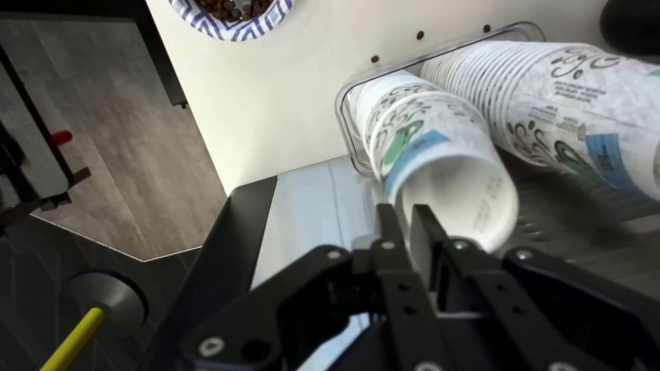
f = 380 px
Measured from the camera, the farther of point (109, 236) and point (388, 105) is point (109, 236).
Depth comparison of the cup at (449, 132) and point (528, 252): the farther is the cup at (449, 132).
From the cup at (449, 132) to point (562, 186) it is 16.5 cm.
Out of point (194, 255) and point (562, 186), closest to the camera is point (562, 186).
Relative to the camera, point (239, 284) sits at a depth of 30.6 cm.
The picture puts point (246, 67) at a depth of 47.3 cm.
